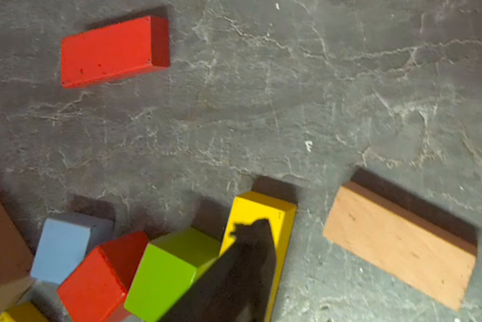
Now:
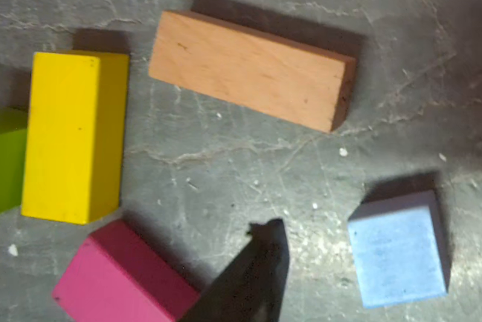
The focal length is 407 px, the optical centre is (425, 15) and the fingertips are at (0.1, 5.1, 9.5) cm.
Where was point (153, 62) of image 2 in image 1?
[327, 224]
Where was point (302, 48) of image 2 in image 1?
[442, 236]
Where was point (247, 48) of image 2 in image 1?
[402, 230]
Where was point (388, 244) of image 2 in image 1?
out of view
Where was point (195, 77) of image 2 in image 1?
[358, 244]
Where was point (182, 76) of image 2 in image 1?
[348, 241]
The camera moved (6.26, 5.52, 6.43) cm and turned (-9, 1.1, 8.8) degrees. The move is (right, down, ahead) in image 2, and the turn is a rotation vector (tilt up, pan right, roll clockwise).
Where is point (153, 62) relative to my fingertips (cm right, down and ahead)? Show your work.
Match in image 1: (327, 224)
Lens distortion: small
With the camera's turn undone = (327, 224) rotated by (9, -1.1, -8.8) degrees = (352, 161)
Parallax in x = 352 - 153 = 199 px
Pixels from centre = 352 - 425 = -73 px
Depth = (focal length × move right - pixels from centre × move ahead) / parallax = (407 × 6.26 - (-73) × 6.43) / 199 = (2547.82 - (-469.39)) / 199 = 3017.21 / 199 = 15.2 cm
Right of the camera ≈ -10.2 cm
Down from the camera ≈ 1.6 cm
Offset = (right, down, depth) - fingertips = (-10.2, 1.6, 15.2) - (0.1, 5.1, 9.5) = (-10.3, -3.5, 5.7) cm
Would closing now pinch that exact spot? no
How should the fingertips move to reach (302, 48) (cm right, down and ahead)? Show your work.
Match in image 1: (442, 236)
Lens distortion: small
With the camera's turn undone = (442, 236) rotated by (9, -1.1, -8.8) degrees = (460, 155)
Parallax in x = 460 - 302 = 158 px
Pixels from centre = 460 - 425 = 35 px
Depth = (focal length × move right - pixels from centre × move ahead) / parallax = (407 × 6.26 - 35 × 6.43) / 158 = (2547.82 - 225.05) / 158 = 2322.77 / 158 = 14.7 cm
Right of the camera = (x - centre x) × depth / focal length = (302 - 425) × 14.7 / 407 = -4.4 cm
Down from the camera = (y - centre y) × depth / focal length = (48 - 15) × 14.7 / 407 = 1.2 cm
Offset = (right, down, depth) - fingertips = (-4.4, 1.2, 14.7) - (0.1, 5.1, 9.5) = (-4.5, -3.9, 5.2) cm
Would closing now pinch that exact spot? no
